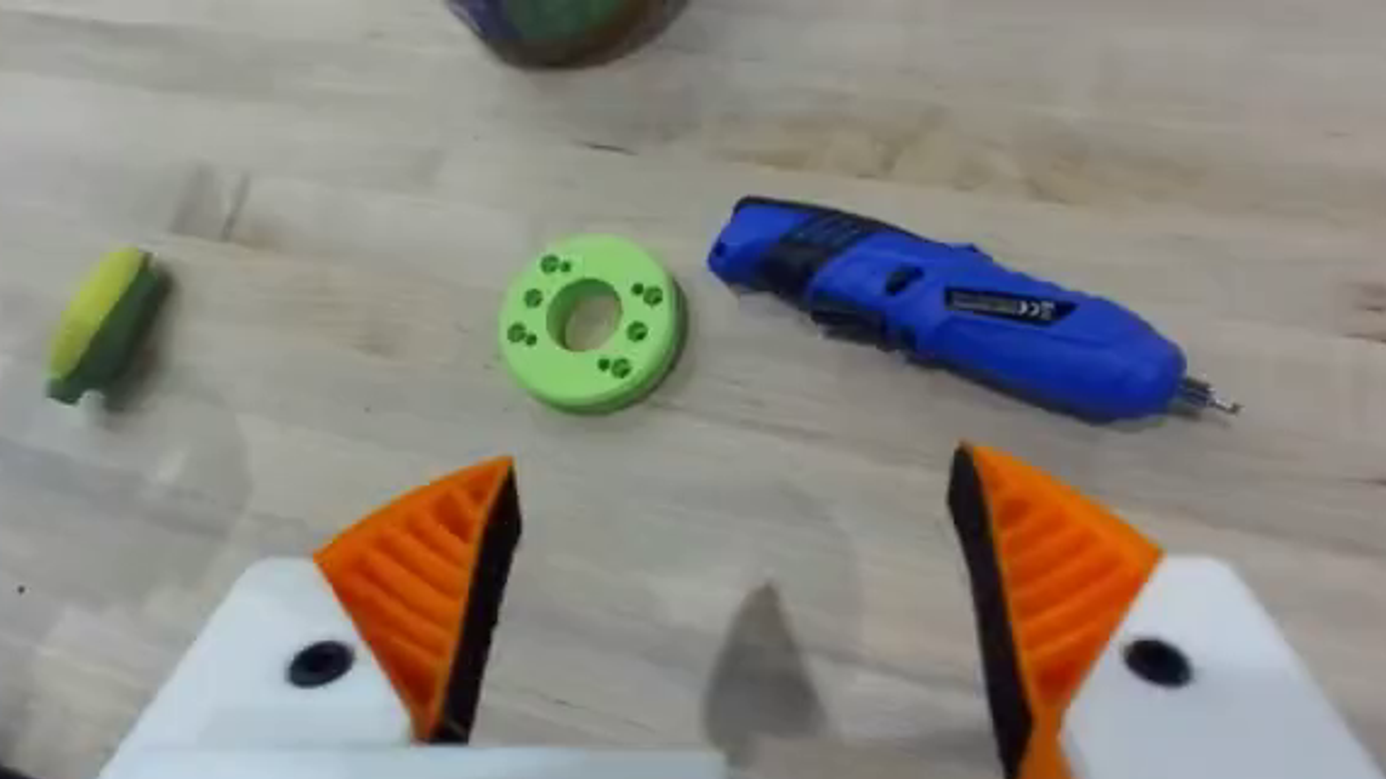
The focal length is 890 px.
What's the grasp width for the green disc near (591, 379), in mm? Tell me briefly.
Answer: 86 millimetres
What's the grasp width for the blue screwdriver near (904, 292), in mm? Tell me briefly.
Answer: 47 millimetres
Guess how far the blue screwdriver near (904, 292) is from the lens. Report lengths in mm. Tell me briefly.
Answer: Maybe 372 millimetres.
